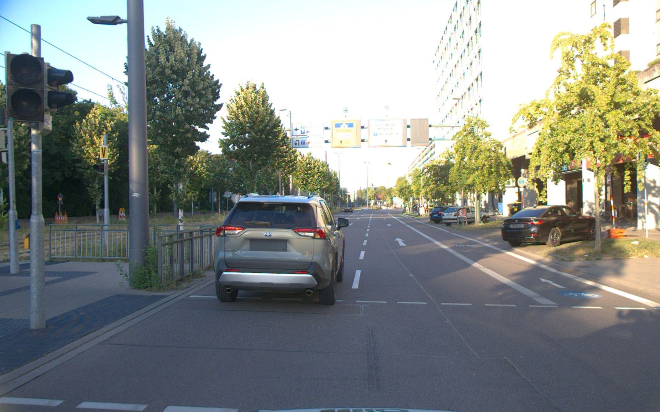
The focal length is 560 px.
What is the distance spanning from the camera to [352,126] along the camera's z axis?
1583 inches

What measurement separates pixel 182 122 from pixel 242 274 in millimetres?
10166

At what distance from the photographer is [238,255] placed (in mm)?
7490

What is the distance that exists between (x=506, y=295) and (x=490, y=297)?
39 cm

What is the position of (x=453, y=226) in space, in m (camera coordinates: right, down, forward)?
(8.52, 1.65, 40.00)

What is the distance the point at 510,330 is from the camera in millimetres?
7382

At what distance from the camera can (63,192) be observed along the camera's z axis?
56.3m

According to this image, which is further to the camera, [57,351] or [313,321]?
[313,321]

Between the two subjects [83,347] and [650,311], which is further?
[650,311]

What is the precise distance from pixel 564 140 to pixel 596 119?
161 centimetres

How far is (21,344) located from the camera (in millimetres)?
6371

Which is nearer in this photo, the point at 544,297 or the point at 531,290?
the point at 544,297

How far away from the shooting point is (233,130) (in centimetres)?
2764

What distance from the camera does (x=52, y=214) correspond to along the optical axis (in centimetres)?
5256

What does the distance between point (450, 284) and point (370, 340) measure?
5290 millimetres

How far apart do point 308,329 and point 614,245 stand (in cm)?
1627

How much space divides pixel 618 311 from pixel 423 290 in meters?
3.45

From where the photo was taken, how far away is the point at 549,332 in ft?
23.9

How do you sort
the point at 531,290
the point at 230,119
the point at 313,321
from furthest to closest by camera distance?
the point at 230,119
the point at 531,290
the point at 313,321

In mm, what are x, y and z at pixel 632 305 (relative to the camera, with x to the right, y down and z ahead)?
(4984, 1651, 9311)

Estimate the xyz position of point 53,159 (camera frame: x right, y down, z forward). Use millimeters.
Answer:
(-25955, -3776, 51140)

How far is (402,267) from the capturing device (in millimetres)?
14726

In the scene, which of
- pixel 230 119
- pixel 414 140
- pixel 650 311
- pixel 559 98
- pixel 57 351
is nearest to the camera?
pixel 57 351
